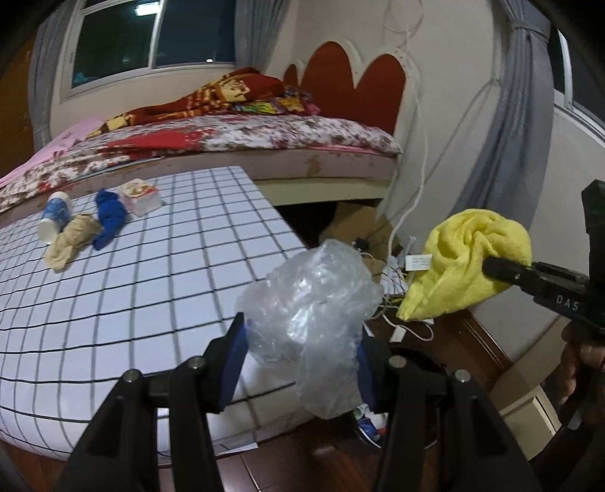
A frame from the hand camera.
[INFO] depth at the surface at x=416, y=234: 94.0cm
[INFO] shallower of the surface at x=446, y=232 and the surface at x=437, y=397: the surface at x=437, y=397
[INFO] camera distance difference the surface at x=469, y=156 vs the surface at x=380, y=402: 55.8cm
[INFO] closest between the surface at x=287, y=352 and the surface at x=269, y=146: the surface at x=287, y=352
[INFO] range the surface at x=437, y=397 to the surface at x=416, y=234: 101.8cm
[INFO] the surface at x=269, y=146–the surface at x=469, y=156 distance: 72.1cm
